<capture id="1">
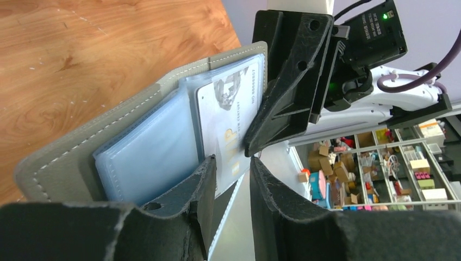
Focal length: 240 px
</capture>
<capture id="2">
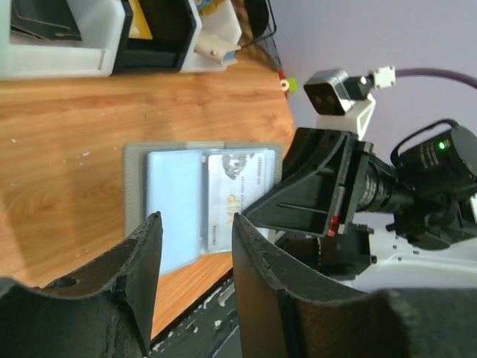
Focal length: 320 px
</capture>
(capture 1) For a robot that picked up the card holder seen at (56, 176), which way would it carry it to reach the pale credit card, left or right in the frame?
right
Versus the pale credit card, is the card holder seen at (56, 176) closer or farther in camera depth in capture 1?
closer
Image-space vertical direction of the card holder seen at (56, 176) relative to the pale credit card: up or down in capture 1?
down
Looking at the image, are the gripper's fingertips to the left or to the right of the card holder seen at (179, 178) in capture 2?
right
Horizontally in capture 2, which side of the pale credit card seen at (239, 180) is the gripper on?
left
